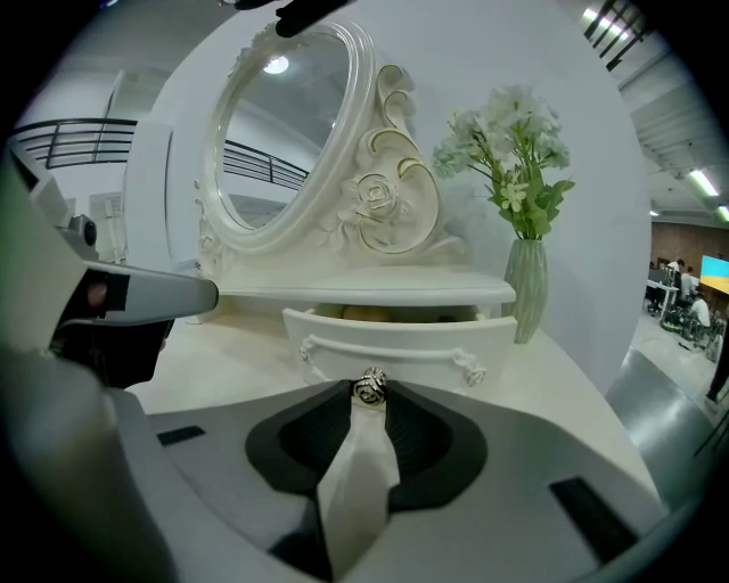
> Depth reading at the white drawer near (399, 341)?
roughly 10.1 centimeters
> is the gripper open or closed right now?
the gripper is closed, with its tips together around a small ornate knob or ring.
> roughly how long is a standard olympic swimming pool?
about 50 metres
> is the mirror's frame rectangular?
no, the mirror's frame is oval.
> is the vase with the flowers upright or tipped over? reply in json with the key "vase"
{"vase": "upright"}
